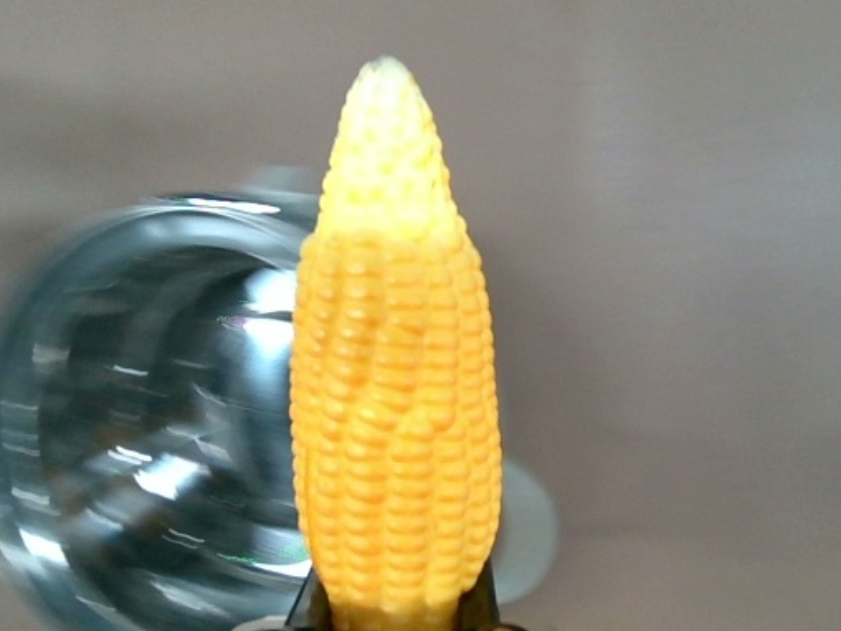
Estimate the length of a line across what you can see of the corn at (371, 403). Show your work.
True size ≈ 4.1 cm
Edge pixels: (291, 407), (494, 398)
Size in pixels = sqrt((494 - 291)^2 + (407 - 398)^2) = 203 px
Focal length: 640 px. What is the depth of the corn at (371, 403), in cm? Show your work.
Distance from the camera = focal length * true size / size in pixels = 640 * 4.1 / 203 = 12.9 cm
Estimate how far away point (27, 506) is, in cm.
32.1
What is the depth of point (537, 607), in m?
0.410
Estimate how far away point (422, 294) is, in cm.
11.9
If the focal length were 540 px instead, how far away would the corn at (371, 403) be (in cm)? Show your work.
Distance from the camera = focal length * true size / size in pixels = 540 * 4.1 / 203 = 10.9 cm
